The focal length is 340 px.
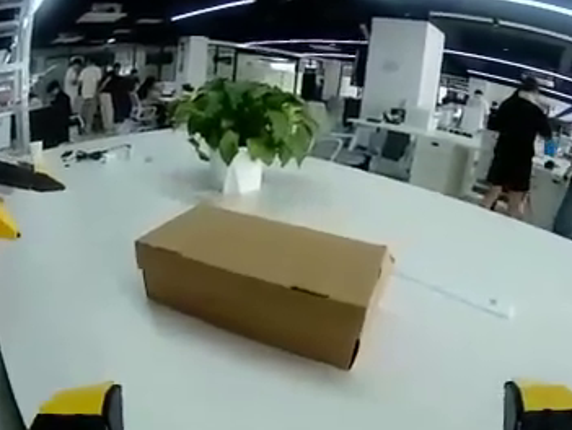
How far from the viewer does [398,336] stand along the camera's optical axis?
0.411 m

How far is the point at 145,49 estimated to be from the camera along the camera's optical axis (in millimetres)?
6110

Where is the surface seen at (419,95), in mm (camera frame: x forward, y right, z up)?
(5064, 2134, 1987)

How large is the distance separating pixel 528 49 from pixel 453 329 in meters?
6.357

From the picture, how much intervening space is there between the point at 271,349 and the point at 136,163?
1.002 m

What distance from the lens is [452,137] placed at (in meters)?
3.199

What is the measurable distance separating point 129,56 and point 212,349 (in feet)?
23.630

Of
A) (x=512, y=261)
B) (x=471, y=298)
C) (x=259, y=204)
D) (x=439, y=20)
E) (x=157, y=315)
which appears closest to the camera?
(x=157, y=315)

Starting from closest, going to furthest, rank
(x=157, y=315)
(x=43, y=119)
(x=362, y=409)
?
(x=362, y=409), (x=157, y=315), (x=43, y=119)

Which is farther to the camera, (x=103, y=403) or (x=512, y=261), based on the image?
(x=512, y=261)

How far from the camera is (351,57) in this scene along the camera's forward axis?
18.512ft

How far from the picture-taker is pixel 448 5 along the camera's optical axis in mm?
3941

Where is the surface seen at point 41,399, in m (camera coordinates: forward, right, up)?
(0.253, -0.263, -0.186)

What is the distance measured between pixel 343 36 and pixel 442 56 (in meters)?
1.831

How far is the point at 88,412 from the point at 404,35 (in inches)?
237.93

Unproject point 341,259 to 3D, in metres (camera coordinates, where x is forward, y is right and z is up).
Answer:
(0.405, 0.066, -0.053)

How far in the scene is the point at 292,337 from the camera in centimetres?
36.8

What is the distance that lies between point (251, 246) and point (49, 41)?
7155 mm

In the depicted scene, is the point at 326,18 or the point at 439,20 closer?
the point at 439,20

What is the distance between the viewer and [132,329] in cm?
38.6

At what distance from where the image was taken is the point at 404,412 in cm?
29.3

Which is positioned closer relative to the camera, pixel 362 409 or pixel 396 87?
pixel 362 409

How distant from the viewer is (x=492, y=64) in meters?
5.127
